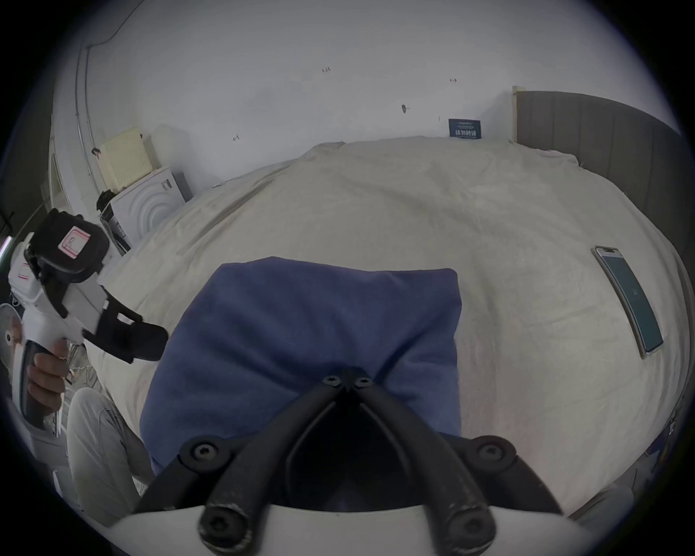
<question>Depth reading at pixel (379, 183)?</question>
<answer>about 34.9 cm</answer>
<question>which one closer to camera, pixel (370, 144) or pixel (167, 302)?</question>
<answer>pixel (167, 302)</answer>
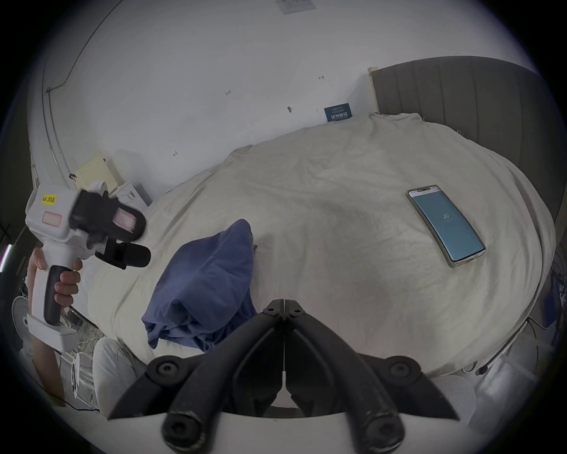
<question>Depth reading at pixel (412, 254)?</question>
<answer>about 17.7 cm</answer>
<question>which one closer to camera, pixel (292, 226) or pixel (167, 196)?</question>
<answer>pixel (292, 226)</answer>
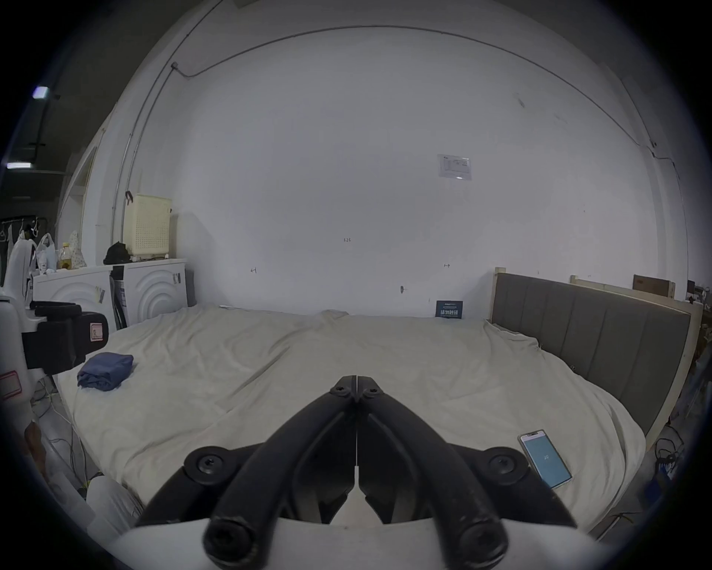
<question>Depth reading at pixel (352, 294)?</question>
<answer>about 127.6 cm</answer>
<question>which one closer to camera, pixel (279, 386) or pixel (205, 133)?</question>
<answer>pixel (279, 386)</answer>
